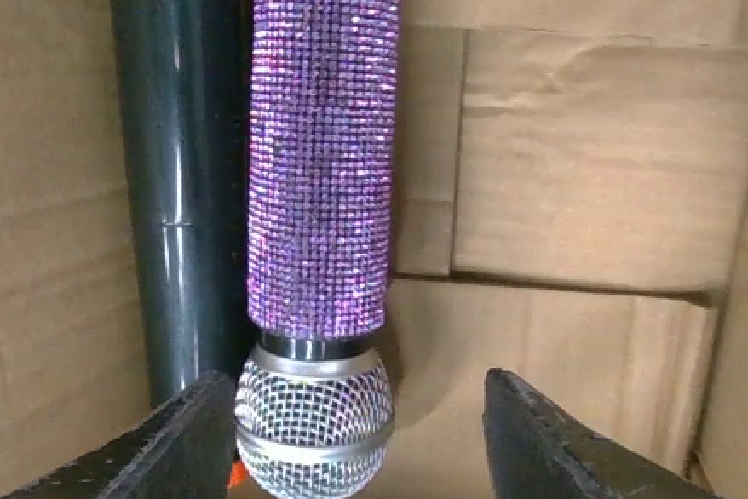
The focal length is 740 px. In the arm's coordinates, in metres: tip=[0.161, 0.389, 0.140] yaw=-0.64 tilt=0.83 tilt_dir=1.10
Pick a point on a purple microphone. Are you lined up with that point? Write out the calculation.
Purple microphone: at (322, 96)
Where the gripper would land, going straight down: (411, 334)
Offset right in the picture: about -0.017 m
Offset up in the picture: about 0.067 m
Picture right, in the arm's axes = (cos(yaw), sin(yaw)) = (cos(-0.64), sin(-0.64)) = (0.802, -0.597)
Picture up, in the arm's axes = (-sin(yaw), cos(yaw)) = (0.597, 0.802)
Move = offset right * picture right + offset up * picture up = -0.017 * (0.802, -0.597) + 0.067 * (0.597, 0.802) = (0.026, 0.064) m
New position = tip + move = (0.161, 0.389) + (0.026, 0.064) = (0.187, 0.453) m
Length of the move = sqrt(0.026^2 + 0.064^2) = 0.069 m
Lined up (within 0.02 m)? 0.069 >= 0.02, so no
